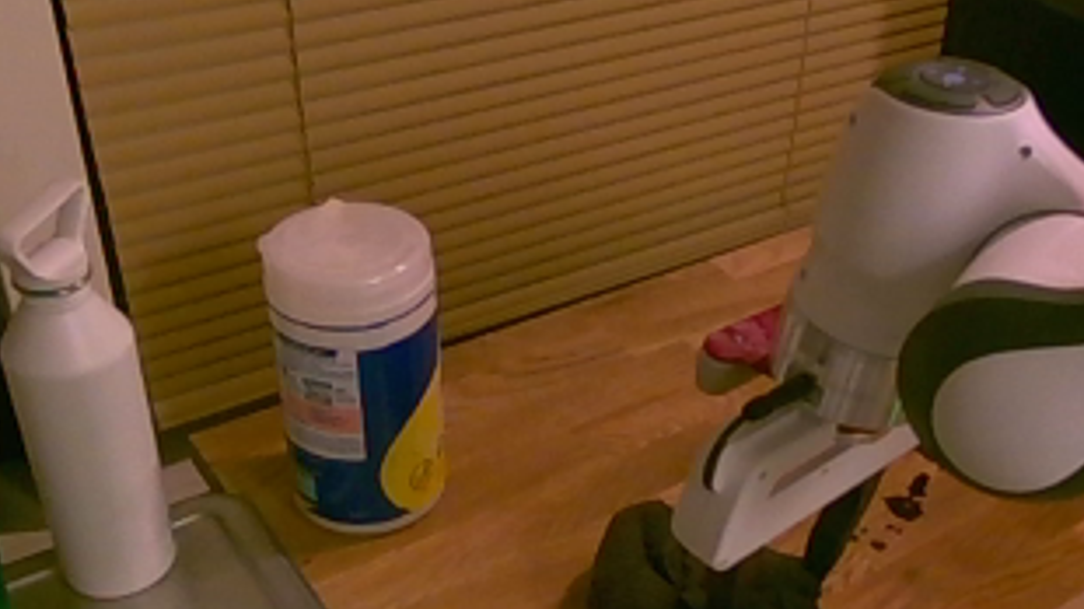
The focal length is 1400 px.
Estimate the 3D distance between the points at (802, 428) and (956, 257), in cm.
11.8
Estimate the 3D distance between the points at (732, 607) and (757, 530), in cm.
9.0
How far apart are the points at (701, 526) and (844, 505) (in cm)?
15.2
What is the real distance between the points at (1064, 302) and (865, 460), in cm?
24.2
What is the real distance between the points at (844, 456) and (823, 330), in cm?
9.0
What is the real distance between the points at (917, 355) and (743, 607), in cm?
24.7
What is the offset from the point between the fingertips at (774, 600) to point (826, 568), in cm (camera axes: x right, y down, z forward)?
3.3, -1.5, 2.0
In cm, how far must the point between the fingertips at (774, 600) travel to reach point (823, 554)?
4.3
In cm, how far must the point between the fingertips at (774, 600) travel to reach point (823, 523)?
5.4
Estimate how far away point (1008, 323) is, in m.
0.553
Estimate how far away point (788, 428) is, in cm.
69.0
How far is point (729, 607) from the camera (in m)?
0.781
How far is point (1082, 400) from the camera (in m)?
0.546
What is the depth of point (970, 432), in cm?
56.5
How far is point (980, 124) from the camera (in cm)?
61.3
